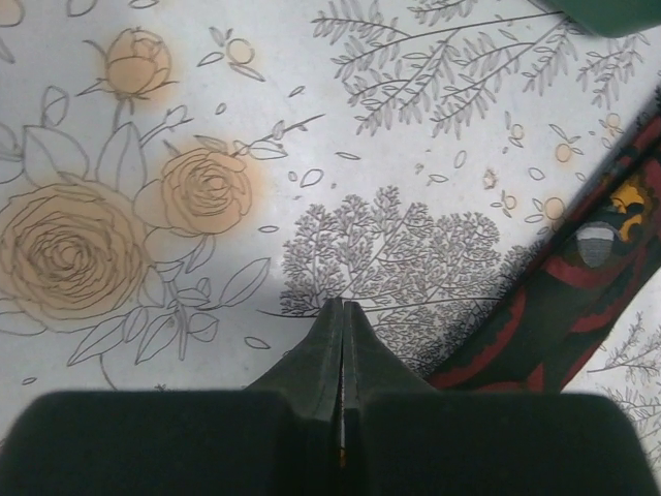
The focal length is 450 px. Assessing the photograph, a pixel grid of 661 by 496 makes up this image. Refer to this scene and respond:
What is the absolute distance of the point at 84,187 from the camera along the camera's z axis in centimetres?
12.6

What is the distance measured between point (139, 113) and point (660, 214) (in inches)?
8.10

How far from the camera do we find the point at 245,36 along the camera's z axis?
13.7cm

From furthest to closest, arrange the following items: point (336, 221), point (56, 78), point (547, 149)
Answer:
point (547, 149)
point (336, 221)
point (56, 78)

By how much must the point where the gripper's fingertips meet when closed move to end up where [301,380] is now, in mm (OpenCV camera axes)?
(-11, 4, -67)

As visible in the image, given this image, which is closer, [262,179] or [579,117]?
[262,179]

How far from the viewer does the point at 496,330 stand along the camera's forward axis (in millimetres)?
163

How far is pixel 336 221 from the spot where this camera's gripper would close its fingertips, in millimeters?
30

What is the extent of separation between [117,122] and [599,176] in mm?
192

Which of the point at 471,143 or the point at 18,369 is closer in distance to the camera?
the point at 18,369

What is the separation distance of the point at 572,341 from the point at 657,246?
0.218 ft

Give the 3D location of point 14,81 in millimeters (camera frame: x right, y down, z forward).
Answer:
(-82, -43, 119)

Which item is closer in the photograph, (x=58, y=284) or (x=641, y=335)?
(x=58, y=284)

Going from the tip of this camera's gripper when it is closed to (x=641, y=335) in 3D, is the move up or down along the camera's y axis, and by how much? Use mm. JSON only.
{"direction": "down", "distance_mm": 23}

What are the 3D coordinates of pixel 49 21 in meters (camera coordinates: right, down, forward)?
(-0.074, -0.060, 0.120)

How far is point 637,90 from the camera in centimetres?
19.7

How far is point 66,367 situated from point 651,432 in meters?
0.264

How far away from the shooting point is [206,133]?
0.445 ft

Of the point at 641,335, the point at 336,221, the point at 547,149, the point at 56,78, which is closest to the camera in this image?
the point at 56,78

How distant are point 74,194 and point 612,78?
8.52 inches

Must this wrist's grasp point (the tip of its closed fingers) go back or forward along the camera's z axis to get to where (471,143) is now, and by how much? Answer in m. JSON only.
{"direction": "forward", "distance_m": 0.019}

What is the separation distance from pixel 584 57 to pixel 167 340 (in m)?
0.198

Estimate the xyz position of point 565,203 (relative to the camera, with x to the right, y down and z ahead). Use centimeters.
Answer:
(10.2, -1.9, 18.7)

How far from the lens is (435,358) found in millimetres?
169

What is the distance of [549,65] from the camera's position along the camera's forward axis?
0.178 metres

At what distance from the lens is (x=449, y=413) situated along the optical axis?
0.107 ft

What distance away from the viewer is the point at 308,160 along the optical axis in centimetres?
14.7
